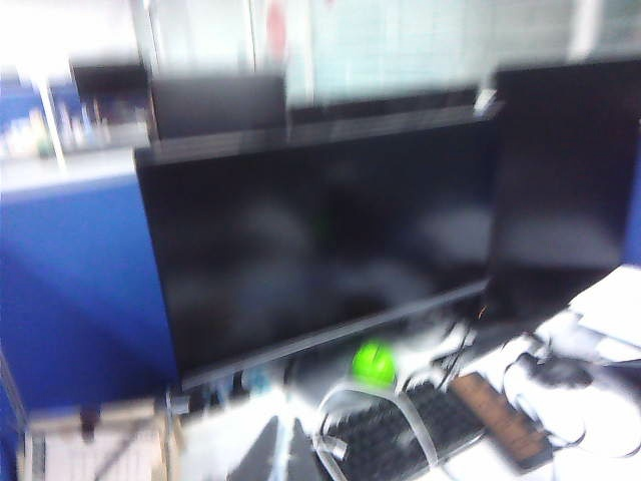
Report the depth value at the point at [470, 76]. Roughly is fine. Around 145 centimetres.
What is the depth value of the point at [526, 389]? Roughly is fine. Depth: 84 centimetres.
Which one is farther, camera-wise: the point at [419, 80] or the point at [619, 189]? That's the point at [419, 80].
Looking at this photo, would you say the point at [418, 298] is nearer to the camera than the point at [466, 65]? yes
